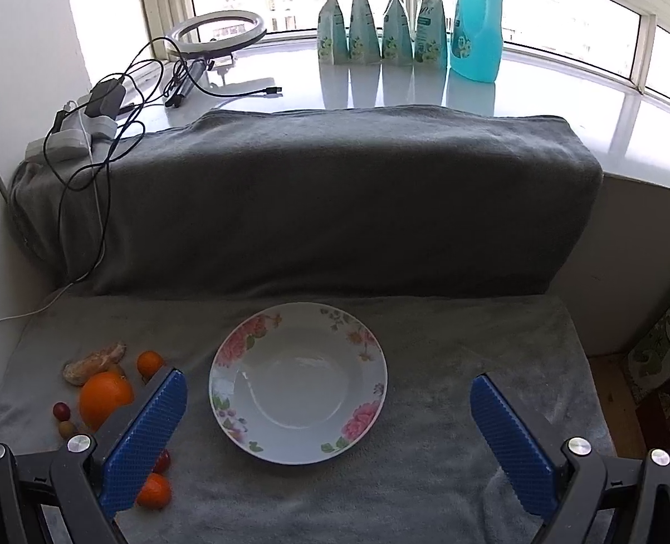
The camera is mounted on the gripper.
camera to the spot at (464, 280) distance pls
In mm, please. Looks like 415 mm.
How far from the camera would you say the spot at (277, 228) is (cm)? It's about 38.1 cm away.
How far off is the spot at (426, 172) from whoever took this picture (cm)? Approximately 31.7 cm.
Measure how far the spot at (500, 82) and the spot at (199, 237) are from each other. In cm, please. I'd say 57.8 cm.
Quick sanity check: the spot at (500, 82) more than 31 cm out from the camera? Yes.
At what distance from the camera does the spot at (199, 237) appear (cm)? Somewhere near 39.4 cm.
